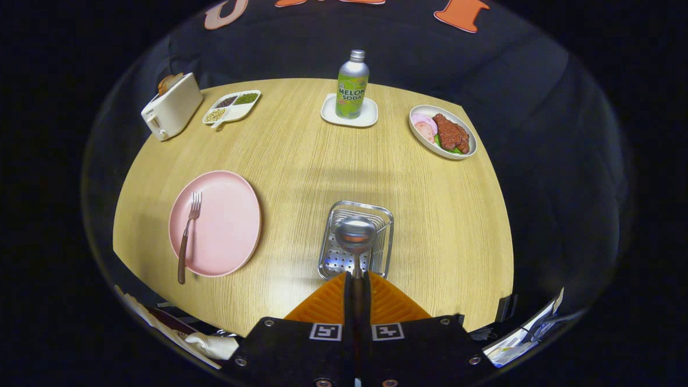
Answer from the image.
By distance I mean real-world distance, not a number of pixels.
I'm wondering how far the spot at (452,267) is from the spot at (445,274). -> I'd say 2.0 centimetres.
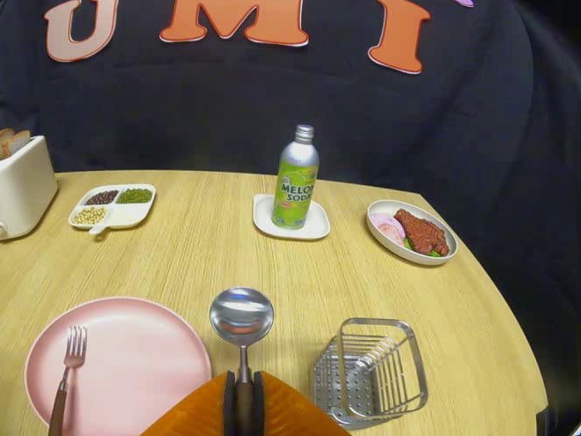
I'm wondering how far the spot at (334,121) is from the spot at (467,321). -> I'd say 56.3 centimetres.
